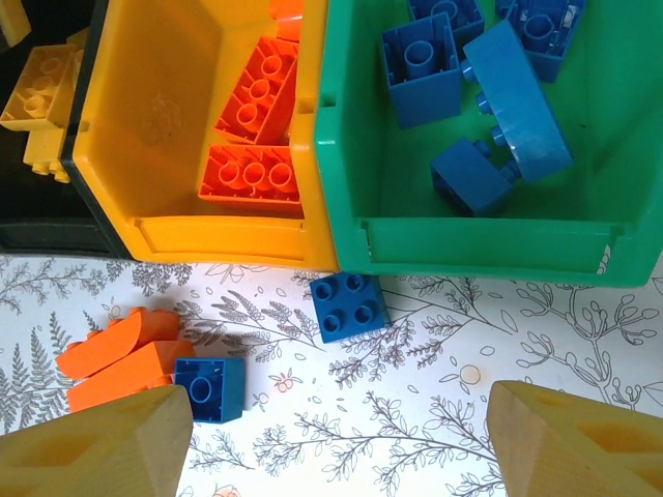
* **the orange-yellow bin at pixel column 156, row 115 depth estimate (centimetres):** 22.4
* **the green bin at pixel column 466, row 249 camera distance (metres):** 0.163
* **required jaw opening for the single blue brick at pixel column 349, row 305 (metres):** 0.033
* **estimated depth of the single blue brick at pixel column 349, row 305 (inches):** 7.6
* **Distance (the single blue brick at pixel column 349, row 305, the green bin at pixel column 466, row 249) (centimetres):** 6.2
